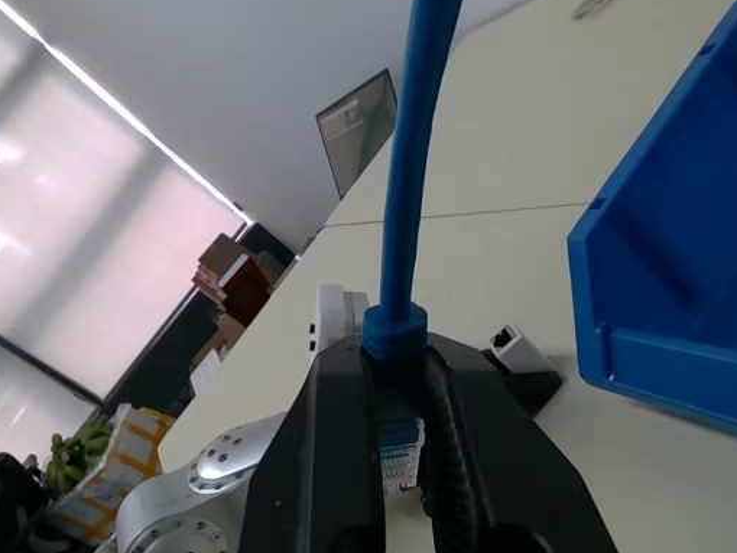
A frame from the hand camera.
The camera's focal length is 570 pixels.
Need the closer of the point at x=733, y=319 and the point at x=700, y=420 to the camera. Reply in plain English.
I'd say the point at x=700, y=420.
Need the closer of the point at x=609, y=422 and the point at x=402, y=337 to the camera. Reply in plain English.
I'd say the point at x=402, y=337.
Need the closer of the point at x=701, y=443 and the point at x=399, y=142 to the camera. Reply in plain English.
I'd say the point at x=399, y=142.
How far into the scene is the point at x=518, y=363, counting from the camera? A rough figure will do. Reply in plain English.
30cm or so.
Determine the distance from the point at x=701, y=443 to the point at x=402, y=337. A rough figure will do. Reply in plain English.
roughly 19cm
Report the point-to-point distance between the point at x=700, y=420 and the point at x=399, y=142. A rough figure will do. Reply in plain English.
About 19cm apart.
